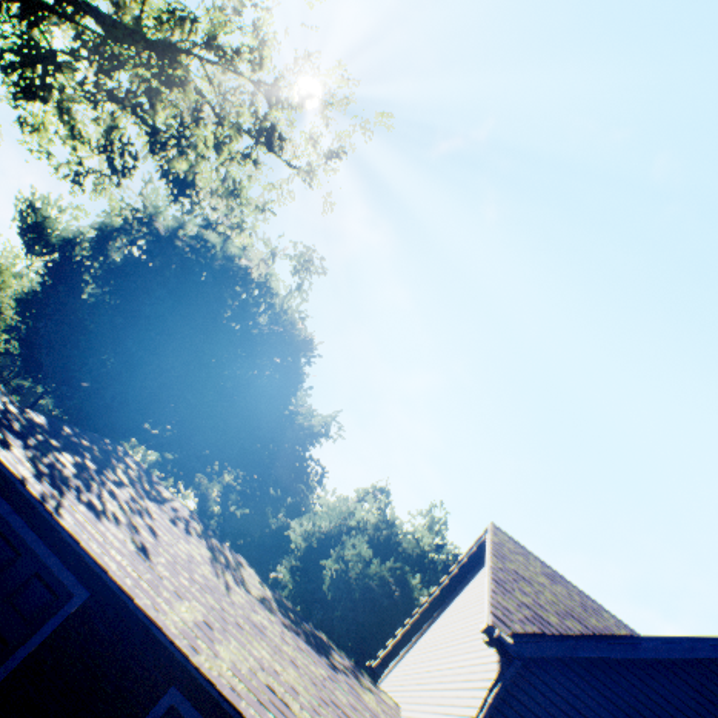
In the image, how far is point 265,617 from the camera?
10113 millimetres

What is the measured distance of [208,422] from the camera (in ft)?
124

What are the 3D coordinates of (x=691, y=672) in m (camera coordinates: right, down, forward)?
(5.62, 5.40, 8.67)

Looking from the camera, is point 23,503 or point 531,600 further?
point 531,600

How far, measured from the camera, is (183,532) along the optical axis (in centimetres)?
1112

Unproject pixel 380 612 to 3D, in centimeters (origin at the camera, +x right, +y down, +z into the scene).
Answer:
(157, 2091, 3962)

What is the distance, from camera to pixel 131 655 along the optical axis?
7.25 meters

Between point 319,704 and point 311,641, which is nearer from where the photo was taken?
point 319,704

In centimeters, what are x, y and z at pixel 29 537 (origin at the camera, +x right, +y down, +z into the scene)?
(-573, 311, 793)

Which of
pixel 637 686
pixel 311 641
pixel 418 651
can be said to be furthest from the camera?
pixel 418 651

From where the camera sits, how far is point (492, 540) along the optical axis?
13201 millimetres

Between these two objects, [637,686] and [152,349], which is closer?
[637,686]

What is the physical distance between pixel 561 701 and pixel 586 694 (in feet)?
1.52

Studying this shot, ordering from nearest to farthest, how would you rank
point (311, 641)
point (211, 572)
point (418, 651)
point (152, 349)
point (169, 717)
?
point (169, 717)
point (211, 572)
point (311, 641)
point (418, 651)
point (152, 349)

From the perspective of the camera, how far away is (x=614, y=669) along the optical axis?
27.8 ft

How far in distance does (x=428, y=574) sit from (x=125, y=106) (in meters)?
48.8

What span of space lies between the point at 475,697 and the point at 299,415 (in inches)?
1358

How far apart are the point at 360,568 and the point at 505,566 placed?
104 feet

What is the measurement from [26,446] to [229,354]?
27.2 meters

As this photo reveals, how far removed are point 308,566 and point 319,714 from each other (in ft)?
124

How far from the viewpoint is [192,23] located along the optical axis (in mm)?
11905

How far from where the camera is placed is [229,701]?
614 cm

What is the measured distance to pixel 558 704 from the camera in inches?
315
